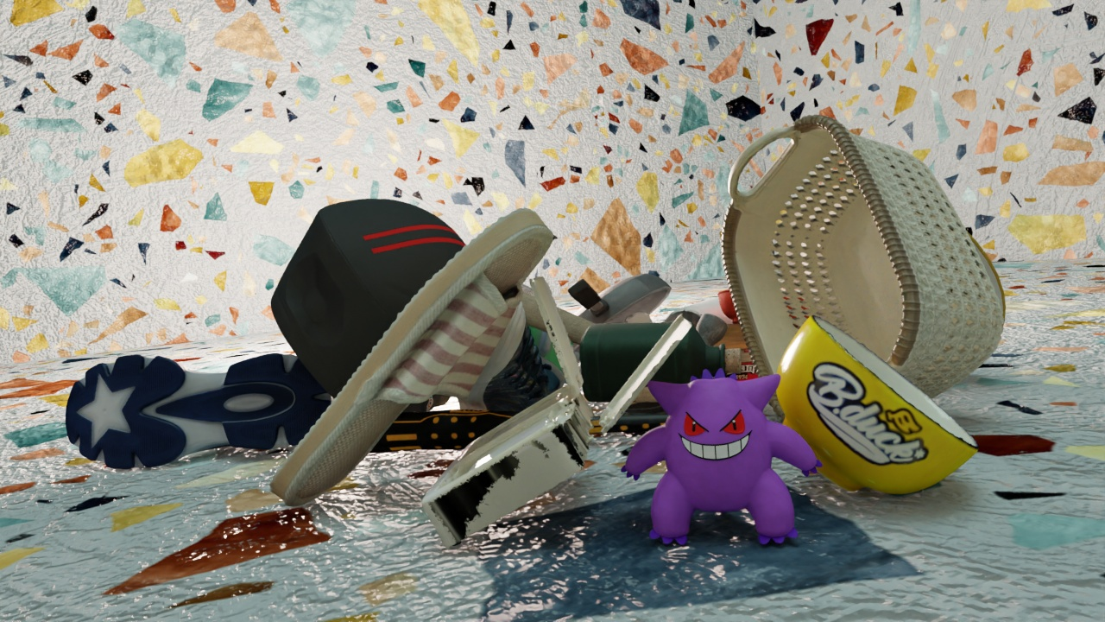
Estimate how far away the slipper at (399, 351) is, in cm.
52.4
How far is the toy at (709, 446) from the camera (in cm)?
43.3
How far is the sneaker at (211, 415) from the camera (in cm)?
77.6
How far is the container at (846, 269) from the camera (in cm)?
65.7
